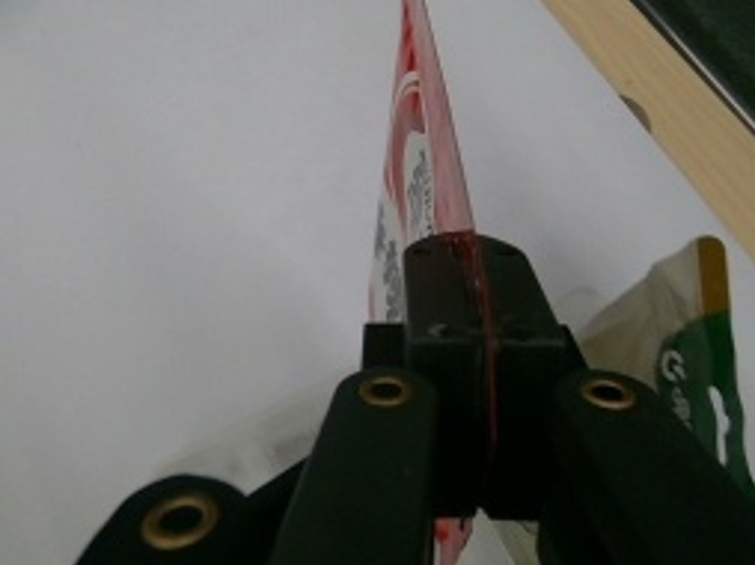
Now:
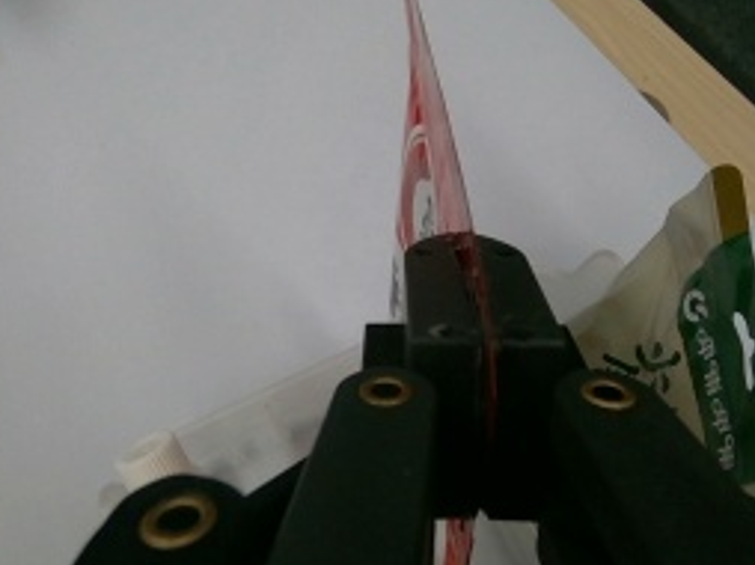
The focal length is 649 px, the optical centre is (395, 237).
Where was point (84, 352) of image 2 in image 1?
[65, 365]
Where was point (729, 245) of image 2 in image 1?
[709, 319]
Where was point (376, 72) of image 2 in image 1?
[360, 72]
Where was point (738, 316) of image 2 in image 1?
[714, 390]
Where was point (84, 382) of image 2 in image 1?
[66, 396]
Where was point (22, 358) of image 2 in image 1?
[1, 371]
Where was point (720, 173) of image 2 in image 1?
[704, 245]
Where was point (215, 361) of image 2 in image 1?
[198, 376]
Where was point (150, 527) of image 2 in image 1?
on the gripper
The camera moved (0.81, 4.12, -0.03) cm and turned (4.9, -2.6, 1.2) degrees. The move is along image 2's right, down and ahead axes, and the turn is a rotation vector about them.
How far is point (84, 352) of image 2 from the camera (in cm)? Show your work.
Same point in image 1: (65, 365)
Lens distortion: small
Without the rotation = (65, 365) rotated by (-4.9, 2.6, -1.2) degrees = (98, 427)
Shift in y = 427 − 352 = 75 px
Pixels from centre = 427 − 237 = 190 px
Depth = (focal length × move down − pixels from centre × move ahead) ÷ shift = (649 × 4.12 − 190 × (-0.03)) ÷ 75 = (2673.88 − (-5.7)) ÷ 75 = 2679.58 ÷ 75 = 35.7 cm
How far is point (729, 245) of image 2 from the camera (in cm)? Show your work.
Same point in image 1: (709, 319)
Lens distortion: small
Without the rotation = (709, 319) rotated by (-4.9, 2.6, -1.2) degrees = (753, 372)
Shift in y = 372 − 245 = 127 px
Pixels from centre = 372 − 237 = 135 px
Depth = (focal length × move down − pixels from centre × move ahead) ÷ shift = (649 × 4.12 − 135 × (-0.03)) ÷ 127 = (2673.88 − (-4.05)) ÷ 127 = 2677.93 ÷ 127 = 21.1 cm
